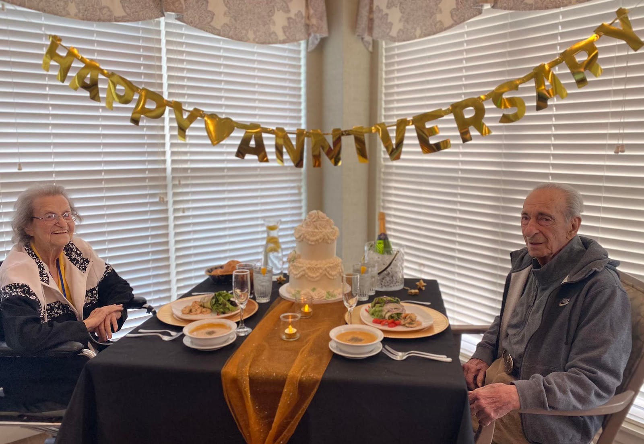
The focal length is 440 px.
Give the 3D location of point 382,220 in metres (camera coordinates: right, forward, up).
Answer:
(0.30, 2.17, 0.01)

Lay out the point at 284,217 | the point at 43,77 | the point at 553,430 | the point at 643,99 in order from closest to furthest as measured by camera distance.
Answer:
the point at 553,430 < the point at 643,99 < the point at 43,77 < the point at 284,217

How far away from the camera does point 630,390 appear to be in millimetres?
1367

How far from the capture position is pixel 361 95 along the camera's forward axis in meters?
3.04

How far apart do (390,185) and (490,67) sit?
3.30ft

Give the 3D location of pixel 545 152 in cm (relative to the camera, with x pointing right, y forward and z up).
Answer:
(110, 219, 34)

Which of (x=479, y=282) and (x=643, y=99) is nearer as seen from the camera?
(x=643, y=99)

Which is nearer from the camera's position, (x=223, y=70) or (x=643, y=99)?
(x=643, y=99)

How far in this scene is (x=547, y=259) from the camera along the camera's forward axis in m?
1.59

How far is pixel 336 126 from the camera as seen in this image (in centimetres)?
308

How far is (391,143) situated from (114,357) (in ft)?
4.18

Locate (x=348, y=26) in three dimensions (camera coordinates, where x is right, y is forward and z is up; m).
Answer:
(0.17, 2.90, 1.28)

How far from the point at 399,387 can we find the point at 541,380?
17.9 inches

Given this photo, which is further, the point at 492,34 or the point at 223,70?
the point at 223,70

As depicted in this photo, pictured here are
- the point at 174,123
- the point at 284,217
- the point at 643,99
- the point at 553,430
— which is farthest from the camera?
the point at 284,217

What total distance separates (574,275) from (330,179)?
1.95 m

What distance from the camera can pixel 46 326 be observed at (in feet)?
5.19

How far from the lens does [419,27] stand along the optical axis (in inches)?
102

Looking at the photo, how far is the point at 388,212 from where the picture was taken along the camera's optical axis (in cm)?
313

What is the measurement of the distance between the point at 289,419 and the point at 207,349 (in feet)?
1.16

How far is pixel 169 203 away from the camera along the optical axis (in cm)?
275

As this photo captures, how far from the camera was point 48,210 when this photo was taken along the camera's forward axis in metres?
1.78

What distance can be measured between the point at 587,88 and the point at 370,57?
1.45m
